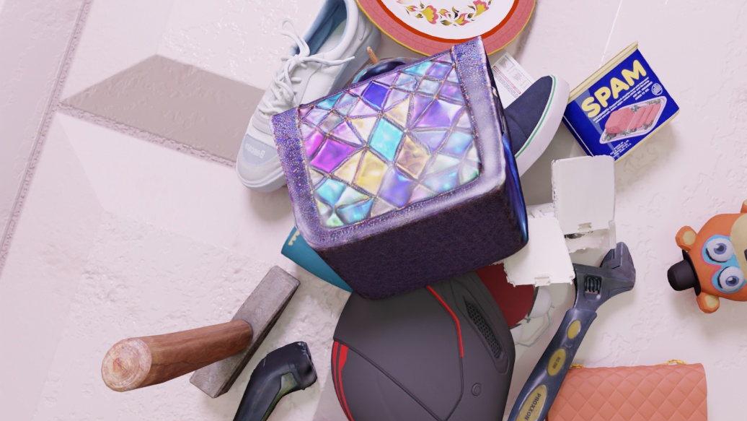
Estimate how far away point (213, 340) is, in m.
0.604
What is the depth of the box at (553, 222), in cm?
66.6
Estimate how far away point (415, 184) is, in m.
0.544
